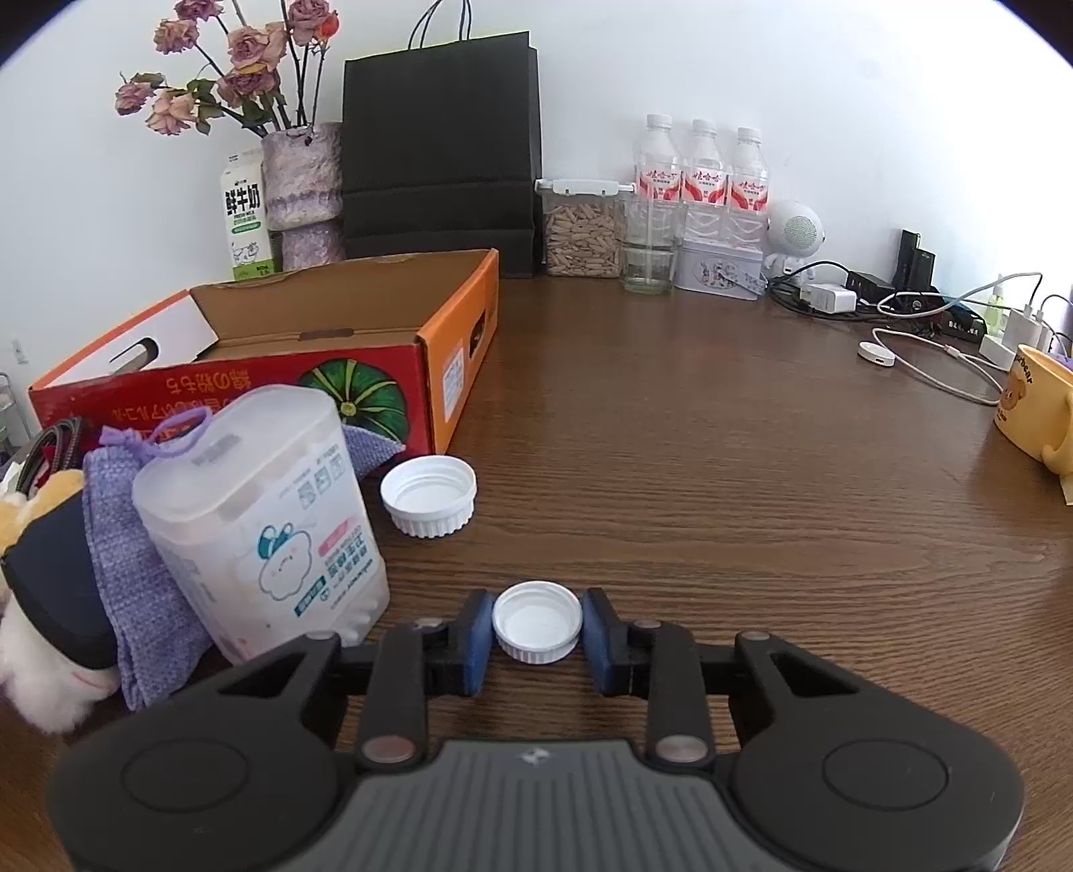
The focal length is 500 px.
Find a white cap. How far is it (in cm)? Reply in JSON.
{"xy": [534, 616], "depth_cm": 15.0}
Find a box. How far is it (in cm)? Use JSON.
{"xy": [396, 364], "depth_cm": 19.9}
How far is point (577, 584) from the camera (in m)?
0.185
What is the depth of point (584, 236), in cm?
54.9
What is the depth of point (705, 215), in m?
0.541
